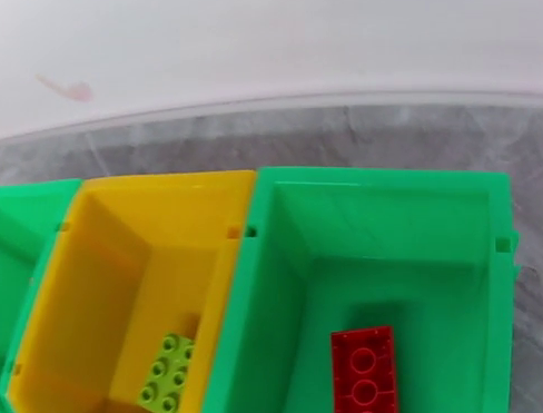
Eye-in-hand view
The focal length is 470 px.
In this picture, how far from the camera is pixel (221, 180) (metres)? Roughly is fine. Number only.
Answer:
0.23
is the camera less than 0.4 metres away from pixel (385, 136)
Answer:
yes
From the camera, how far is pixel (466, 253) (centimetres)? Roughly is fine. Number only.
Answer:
23
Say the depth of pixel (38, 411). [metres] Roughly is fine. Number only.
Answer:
0.22
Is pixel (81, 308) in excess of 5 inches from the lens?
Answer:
yes
